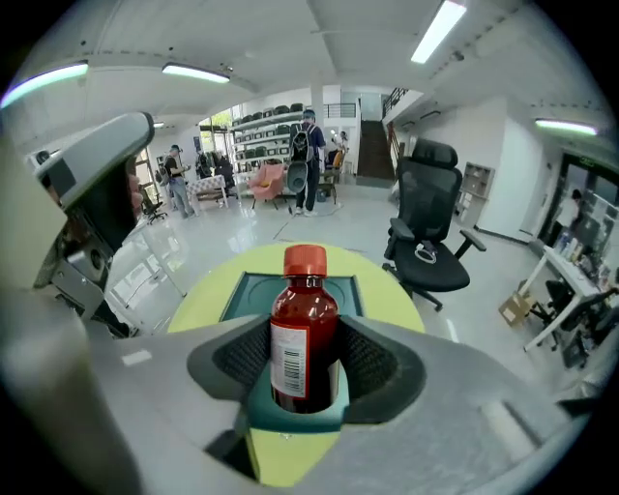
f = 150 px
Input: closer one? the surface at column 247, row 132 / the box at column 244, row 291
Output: box at column 244, row 291
